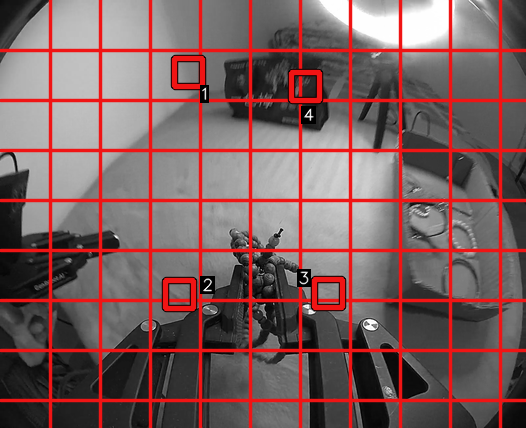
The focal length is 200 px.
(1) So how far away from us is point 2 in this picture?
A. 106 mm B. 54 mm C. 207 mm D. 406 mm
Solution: C.
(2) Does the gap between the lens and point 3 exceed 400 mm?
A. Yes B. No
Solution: B.
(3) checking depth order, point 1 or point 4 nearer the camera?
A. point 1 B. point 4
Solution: B.
